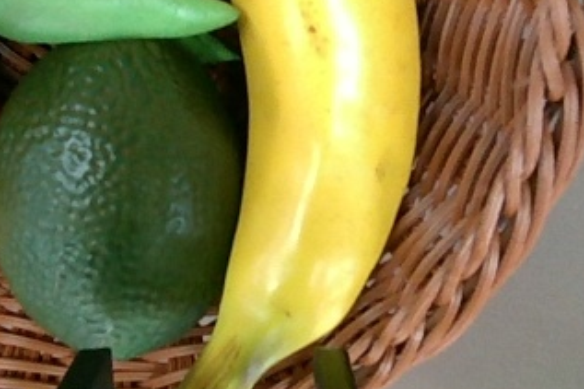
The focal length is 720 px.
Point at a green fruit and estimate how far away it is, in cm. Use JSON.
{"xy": [113, 163], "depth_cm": 15.0}
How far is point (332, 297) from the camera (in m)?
0.161
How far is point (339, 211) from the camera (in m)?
0.157
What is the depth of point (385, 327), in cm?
16.6
